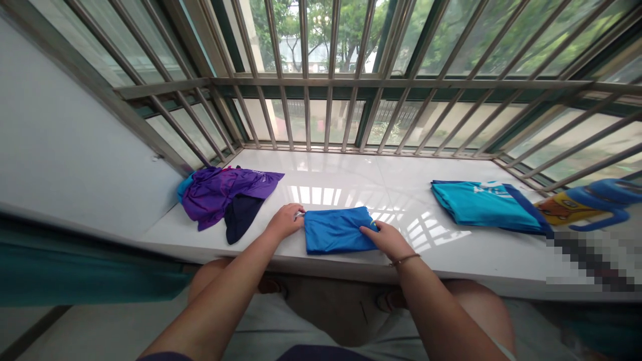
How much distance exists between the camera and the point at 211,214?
0.527 m

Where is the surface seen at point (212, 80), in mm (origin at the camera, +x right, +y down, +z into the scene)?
(-413, -502, 618)

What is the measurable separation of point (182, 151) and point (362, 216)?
4.547ft

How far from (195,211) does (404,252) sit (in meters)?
0.611

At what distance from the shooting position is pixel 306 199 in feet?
4.930

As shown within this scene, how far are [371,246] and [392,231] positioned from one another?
0.088 metres

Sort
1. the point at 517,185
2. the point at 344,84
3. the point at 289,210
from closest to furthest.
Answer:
1. the point at 289,210
2. the point at 344,84
3. the point at 517,185

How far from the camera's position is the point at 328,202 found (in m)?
1.464

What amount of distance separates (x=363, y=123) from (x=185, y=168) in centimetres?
82.2

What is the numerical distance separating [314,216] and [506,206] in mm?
627

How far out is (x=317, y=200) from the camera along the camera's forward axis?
149.8 centimetres

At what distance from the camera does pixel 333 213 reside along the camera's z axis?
53.0 centimetres

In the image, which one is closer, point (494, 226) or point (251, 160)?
point (494, 226)

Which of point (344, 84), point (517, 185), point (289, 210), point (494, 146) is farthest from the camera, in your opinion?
point (494, 146)

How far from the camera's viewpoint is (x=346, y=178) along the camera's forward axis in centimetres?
114.5

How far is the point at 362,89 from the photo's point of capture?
0.664 meters

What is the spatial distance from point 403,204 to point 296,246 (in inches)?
38.73

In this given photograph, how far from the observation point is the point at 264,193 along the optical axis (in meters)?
0.617

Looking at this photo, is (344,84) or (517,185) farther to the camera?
(517,185)

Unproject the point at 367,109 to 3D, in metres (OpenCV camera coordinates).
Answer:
(0.242, -0.413, 0.739)

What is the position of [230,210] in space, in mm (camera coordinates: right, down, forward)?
(-300, 162, 545)

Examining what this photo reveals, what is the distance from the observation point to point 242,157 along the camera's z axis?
103.5 cm
